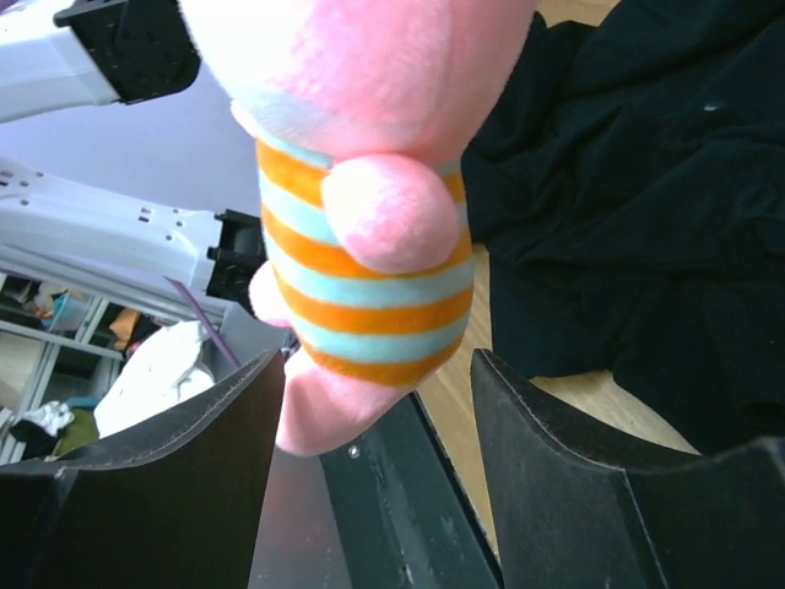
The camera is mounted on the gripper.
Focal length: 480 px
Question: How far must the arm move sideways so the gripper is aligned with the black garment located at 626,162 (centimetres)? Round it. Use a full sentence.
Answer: Seen from the wrist camera, the black garment located at 626,162 is offset from the fingertips by 14 cm to the right.

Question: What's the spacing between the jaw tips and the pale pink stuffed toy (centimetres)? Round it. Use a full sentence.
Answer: The pale pink stuffed toy is located 8 cm from the end effector's fingertips.

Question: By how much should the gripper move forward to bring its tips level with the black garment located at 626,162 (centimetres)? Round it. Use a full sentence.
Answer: The along-axis distance from the fingertips to the black garment located at 626,162 works out to 16 cm.

